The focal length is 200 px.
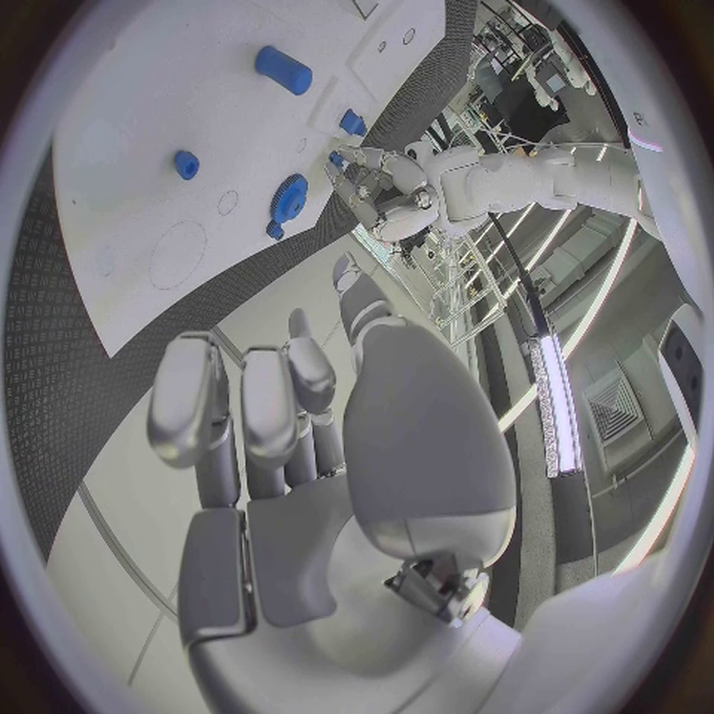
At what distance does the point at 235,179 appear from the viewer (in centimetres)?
14.3

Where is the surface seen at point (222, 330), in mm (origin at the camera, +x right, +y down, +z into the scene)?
(-723, -115, 999)

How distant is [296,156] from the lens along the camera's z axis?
0.622 ft

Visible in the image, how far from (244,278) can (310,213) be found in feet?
0.506

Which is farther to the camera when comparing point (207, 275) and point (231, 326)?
point (231, 326)

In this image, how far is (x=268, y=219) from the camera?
24.1cm

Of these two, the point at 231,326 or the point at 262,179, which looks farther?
the point at 231,326

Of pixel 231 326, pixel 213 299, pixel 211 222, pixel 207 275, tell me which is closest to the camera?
pixel 211 222

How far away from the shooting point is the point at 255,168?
15.4 cm

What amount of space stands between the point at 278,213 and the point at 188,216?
128 mm

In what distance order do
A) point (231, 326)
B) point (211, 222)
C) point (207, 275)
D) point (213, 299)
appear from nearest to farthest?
point (211, 222)
point (207, 275)
point (213, 299)
point (231, 326)

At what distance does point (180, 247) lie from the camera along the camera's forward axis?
138 millimetres

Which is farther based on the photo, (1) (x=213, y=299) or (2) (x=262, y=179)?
(1) (x=213, y=299)

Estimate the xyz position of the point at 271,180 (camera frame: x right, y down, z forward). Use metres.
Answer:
(-0.091, -0.163, 0.188)

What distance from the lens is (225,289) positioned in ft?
0.874

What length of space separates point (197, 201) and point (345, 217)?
50.8cm

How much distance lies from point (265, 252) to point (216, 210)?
6.21 inches

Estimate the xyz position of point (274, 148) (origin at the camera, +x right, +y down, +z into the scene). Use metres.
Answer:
(-0.076, -0.168, 0.152)

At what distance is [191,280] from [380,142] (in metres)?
0.406

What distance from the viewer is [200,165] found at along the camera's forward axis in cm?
10.0

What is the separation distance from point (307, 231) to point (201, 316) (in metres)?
0.259

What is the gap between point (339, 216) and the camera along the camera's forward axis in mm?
500

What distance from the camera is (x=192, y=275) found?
0.179m
